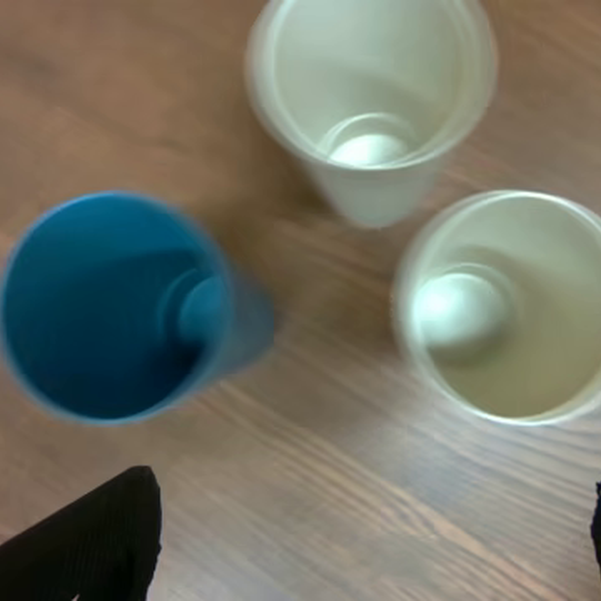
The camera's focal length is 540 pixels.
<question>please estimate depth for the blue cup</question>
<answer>12.4 in</answer>
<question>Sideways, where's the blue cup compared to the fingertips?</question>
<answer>5.7 in to the left</answer>
